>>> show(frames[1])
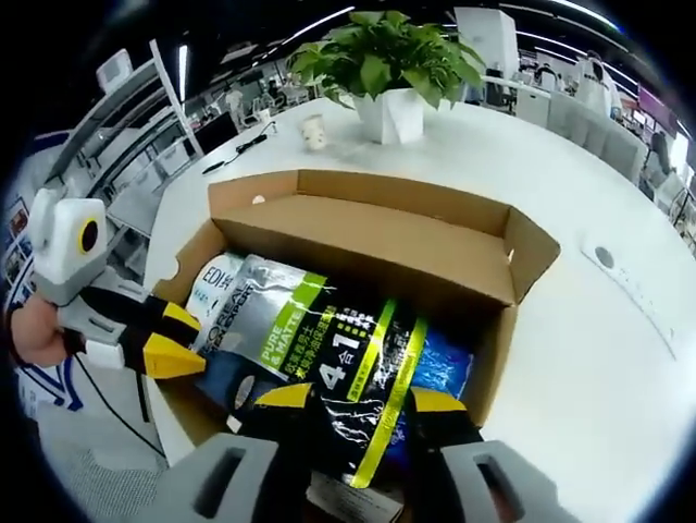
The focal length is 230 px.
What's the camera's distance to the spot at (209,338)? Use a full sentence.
In this image, the depth of the spot at (209,338) is roughly 14.3 centimeters.
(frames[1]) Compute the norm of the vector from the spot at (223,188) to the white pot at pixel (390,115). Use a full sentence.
From the spot at (223,188) to the white pot at pixel (390,115) it is 34.1 centimeters.
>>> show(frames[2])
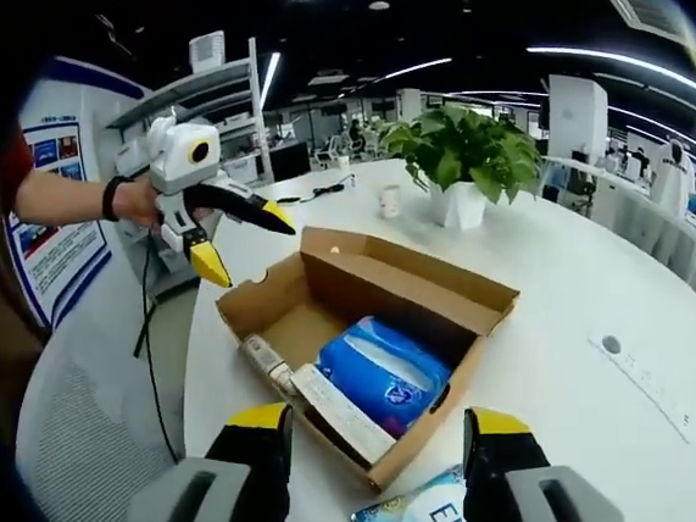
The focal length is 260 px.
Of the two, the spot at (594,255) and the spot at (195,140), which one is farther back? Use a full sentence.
In this photo, of the spot at (594,255) and the spot at (195,140), the more distant one is the spot at (594,255).
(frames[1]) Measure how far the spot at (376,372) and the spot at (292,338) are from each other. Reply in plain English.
Straight-line distance, the spot at (376,372) to the spot at (292,338): 5.6 centimeters.
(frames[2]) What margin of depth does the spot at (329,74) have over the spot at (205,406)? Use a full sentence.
The distance from the camera to the spot at (329,74) exceeds that to the spot at (205,406) by 443.4 centimeters.
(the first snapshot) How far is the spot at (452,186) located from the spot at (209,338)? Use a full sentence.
A straight line from the spot at (452,186) to the spot at (209,338) would be 35.3 centimeters long.
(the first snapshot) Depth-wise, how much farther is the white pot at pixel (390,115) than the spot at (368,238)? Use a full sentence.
The distance from the camera to the white pot at pixel (390,115) minus the distance to the spot at (368,238) comes out to 19.9 centimeters.
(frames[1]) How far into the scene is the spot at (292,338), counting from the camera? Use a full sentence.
The spot at (292,338) has a depth from the camera of 13.8 centimeters.
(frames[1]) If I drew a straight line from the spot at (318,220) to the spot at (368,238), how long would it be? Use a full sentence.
The actual distance between the spot at (318,220) and the spot at (368,238) is close to 6.1 centimeters.
